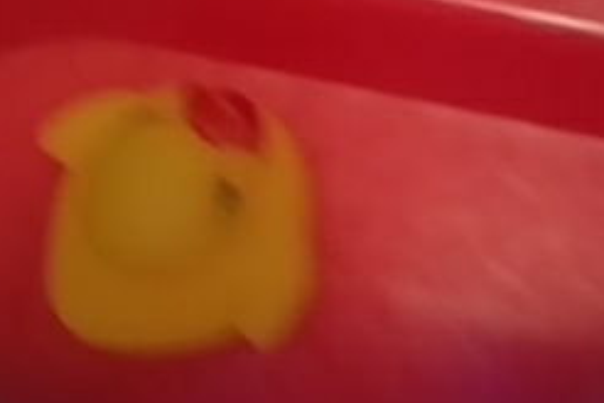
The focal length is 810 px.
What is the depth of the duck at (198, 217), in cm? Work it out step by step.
Physical span ≈ 3.7 cm
Edge pixels: (50, 223), (310, 214)
Span in pixels = √((310 - 50)² + (223 - 214)²) = 260 px
Distance = focal length × physical span / span in pixels = 810 × 3.7 / 260 = 11.5 cm
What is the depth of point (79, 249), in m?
0.115
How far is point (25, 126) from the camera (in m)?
0.123
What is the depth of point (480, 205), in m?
0.116
